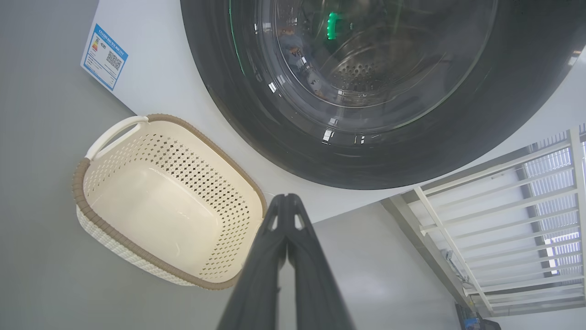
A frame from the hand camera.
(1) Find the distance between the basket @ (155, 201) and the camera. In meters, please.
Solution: 0.42 m
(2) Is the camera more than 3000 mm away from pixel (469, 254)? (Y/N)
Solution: N
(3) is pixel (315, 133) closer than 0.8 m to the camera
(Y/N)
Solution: Y
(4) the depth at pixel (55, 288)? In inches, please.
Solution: 10 in
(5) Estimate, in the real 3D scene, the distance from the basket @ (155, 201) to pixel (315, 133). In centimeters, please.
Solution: 32 cm
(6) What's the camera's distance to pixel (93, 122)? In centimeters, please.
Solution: 38 cm
